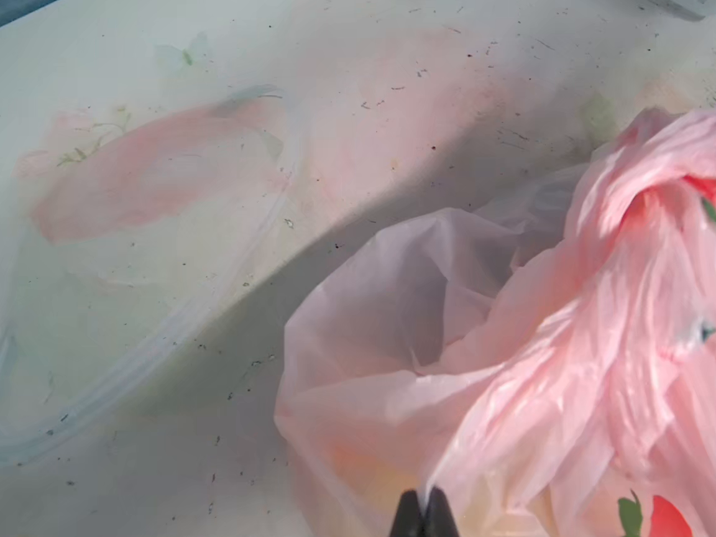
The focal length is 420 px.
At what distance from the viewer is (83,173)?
313 millimetres

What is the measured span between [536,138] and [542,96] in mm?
39

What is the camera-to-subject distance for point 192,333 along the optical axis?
0.27 m

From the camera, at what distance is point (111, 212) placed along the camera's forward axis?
300 mm

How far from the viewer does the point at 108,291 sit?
0.920 ft

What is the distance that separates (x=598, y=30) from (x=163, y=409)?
1.370 ft

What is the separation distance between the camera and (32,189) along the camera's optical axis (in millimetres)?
311

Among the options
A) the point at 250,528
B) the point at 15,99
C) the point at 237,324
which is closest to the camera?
the point at 250,528

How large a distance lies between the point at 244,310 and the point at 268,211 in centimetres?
6.4

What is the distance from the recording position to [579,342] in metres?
0.10

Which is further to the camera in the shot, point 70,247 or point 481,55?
point 481,55

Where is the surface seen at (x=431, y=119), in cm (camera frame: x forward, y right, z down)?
(30.8, 5.6, -10.5)

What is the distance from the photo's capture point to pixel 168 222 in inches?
11.56

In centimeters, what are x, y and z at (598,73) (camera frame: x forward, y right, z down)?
(31.3, 19.9, -15.1)

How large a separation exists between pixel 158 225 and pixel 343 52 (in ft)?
0.60

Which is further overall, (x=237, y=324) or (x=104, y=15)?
(x=104, y=15)

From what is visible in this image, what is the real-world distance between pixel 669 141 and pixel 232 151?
0.27 metres

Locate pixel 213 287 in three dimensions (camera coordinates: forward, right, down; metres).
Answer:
(0.276, -0.086, 0.011)

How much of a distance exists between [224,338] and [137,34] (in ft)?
0.81

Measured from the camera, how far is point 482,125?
30.3 centimetres

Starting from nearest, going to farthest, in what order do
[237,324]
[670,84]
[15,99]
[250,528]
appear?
[250,528], [237,324], [670,84], [15,99]

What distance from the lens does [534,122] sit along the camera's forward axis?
30.1cm

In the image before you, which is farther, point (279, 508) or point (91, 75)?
point (91, 75)
